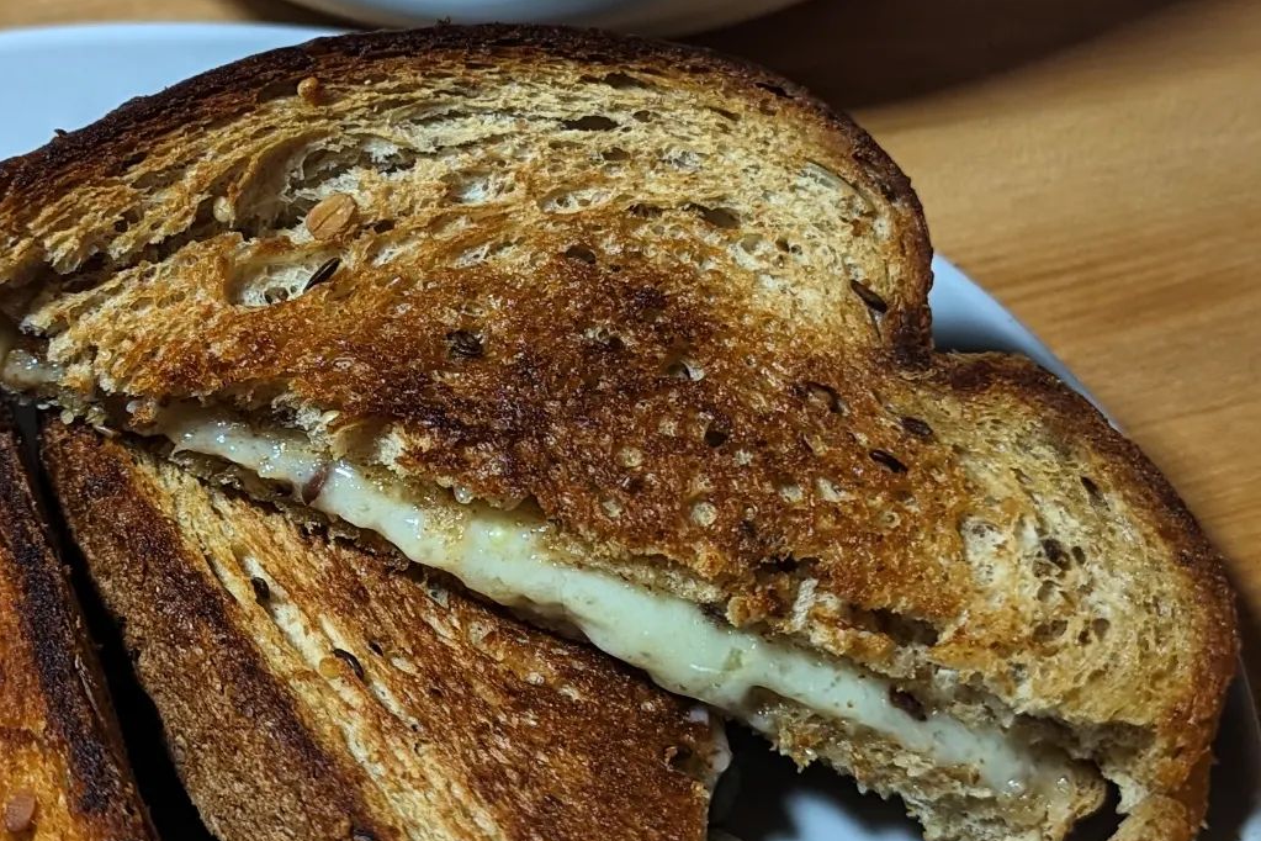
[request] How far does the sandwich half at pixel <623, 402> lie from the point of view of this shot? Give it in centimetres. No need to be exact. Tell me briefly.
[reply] About 25 centimeters.
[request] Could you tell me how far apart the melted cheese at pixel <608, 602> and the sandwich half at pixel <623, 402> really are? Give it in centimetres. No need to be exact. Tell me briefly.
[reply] About 2 centimeters, straight-line.
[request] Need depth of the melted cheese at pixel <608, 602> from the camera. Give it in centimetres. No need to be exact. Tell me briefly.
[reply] About 24 centimeters.
